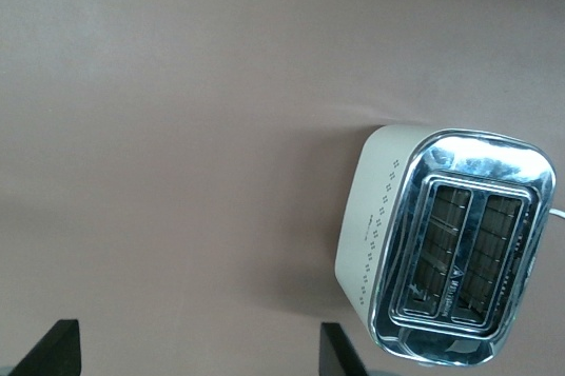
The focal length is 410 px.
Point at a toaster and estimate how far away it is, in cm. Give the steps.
Location: (449, 204)
Edges: (404, 356), (470, 131)
Size in the image = √((470 − 404)² + (356 − 131)²) = 234 px
True size ≈ 24.3 cm
Distance from the camera = focal length × true size ÷ size in the image = 410 × 24.3 ÷ 234 = 42.6 cm
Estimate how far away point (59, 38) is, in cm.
54.9
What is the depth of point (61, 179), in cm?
58.1
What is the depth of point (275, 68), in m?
0.552
